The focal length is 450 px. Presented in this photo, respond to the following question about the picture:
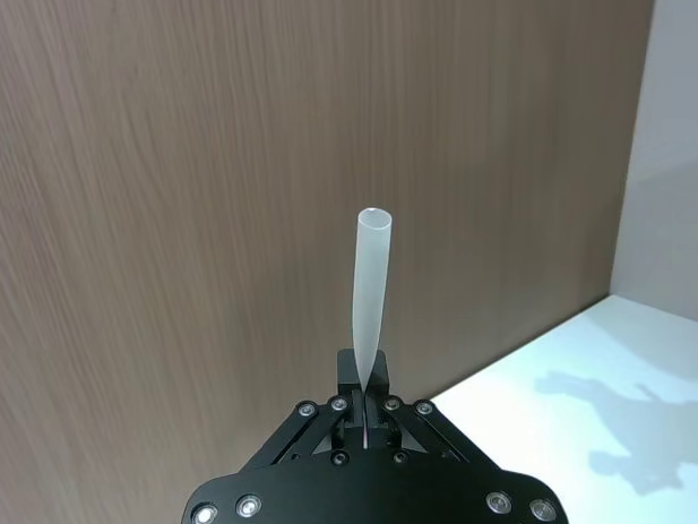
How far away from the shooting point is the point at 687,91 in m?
0.595

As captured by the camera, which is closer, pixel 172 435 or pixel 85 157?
pixel 85 157

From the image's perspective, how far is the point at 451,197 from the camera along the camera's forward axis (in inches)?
18.71

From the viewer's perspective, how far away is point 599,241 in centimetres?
69.1

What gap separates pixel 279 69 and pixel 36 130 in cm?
16.5

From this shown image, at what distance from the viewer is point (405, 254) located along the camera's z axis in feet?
1.501

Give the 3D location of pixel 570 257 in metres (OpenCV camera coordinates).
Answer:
(0.326, -0.007, 0.655)

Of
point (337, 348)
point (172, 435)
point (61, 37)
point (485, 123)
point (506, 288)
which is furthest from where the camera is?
point (506, 288)

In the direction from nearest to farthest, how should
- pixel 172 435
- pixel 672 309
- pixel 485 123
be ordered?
pixel 172 435 → pixel 485 123 → pixel 672 309

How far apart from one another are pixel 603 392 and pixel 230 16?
562 mm

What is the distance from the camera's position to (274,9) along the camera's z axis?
31.6 centimetres

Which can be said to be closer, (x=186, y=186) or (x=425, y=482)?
(x=425, y=482)

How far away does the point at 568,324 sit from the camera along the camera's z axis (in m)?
0.682

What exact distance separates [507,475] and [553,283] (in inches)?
23.46

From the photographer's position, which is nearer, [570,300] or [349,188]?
[349,188]

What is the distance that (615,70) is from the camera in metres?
0.590

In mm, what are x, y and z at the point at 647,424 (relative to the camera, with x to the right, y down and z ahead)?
(330, 180, 489)

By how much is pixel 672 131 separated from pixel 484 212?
0.338 meters

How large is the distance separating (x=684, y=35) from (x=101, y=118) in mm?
694

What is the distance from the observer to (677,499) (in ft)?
1.322

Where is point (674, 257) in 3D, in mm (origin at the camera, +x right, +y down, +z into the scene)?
(487, -7, 664)

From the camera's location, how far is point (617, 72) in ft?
1.937

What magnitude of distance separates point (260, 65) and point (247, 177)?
0.081 meters
